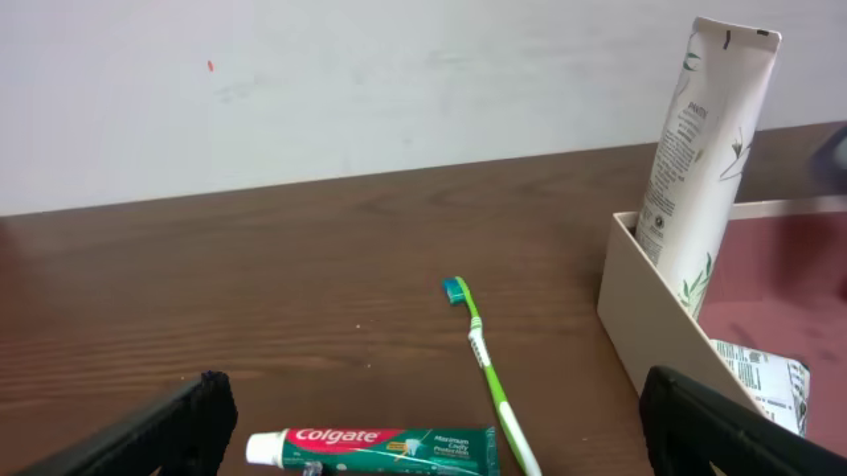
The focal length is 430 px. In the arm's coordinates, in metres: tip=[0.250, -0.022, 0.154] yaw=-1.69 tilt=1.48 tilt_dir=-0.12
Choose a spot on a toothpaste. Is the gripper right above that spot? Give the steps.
Toothpaste: at (428, 450)
Spot straight below the gripper: below the picture
Error right in the picture ≈ -0.009 m
Error up in the picture ≈ 0.082 m
Picture right, in the arm's axes = (cos(yaw), sin(yaw)) = (cos(-1.69), sin(-1.69)) = (-0.119, -0.993)
Picture up, in the arm's axes = (-sin(yaw), cos(yaw)) = (0.993, -0.119)
Move = error right · picture right + error up · picture up = -0.009 · (-0.119, -0.993) + 0.082 · (0.993, -0.119) = (0.082, -0.001) m
Goal = tip + move = (0.250, -0.022) + (0.082, -0.001) = (0.332, -0.023) m
Distance to move = √(0.082² + (-0.001)²) = 0.082 m
Lined up (within 0.02 m)? 0.082 ≥ 0.02, so no
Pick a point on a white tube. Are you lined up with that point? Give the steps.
White tube: at (731, 54)
Spot straight below the gripper: below the picture
Error right in the picture ≈ 0.150 m
Error up in the picture ≈ 0.159 m
Picture right, in the arm's axes = (cos(yaw), sin(yaw)) = (cos(-1.69), sin(-1.69)) = (-0.119, -0.993)
Picture up, in the arm's axes = (-sin(yaw), cos(yaw)) = (0.993, -0.119)
Move = error right · picture right + error up · picture up = 0.150 · (-0.119, -0.993) + 0.159 · (0.993, -0.119) = (0.140, -0.168) m
Goal = tip + move = (0.250, -0.022) + (0.140, -0.168) = (0.390, -0.190) m
Distance to move = √(0.140² + (-0.168)²) = 0.219 m
Lined up (within 0.02 m)? 0.219 ≥ 0.02, so no
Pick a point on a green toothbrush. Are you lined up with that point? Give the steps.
Green toothbrush: at (457, 290)
Spot straight below the gripper: below the picture
Error right in the picture ≈ 0.016 m
Error up in the picture ≈ 0.234 m
Picture right, in the arm's axes = (cos(yaw), sin(yaw)) = (cos(-1.69), sin(-1.69)) = (-0.119, -0.993)
Picture up, in the arm's axes = (-sin(yaw), cos(yaw)) = (0.993, -0.119)
Move = error right · picture right + error up · picture up = 0.016 · (-0.119, -0.993) + 0.234 · (0.993, -0.119) = (0.230, -0.044) m
Goal = tip + move = (0.250, -0.022) + (0.230, -0.044) = (0.480, -0.066) m
Distance to move = √(0.230² + (-0.044)²) = 0.234 m
Lined up (within 0.02 m)? 0.234 ≥ 0.02, so no
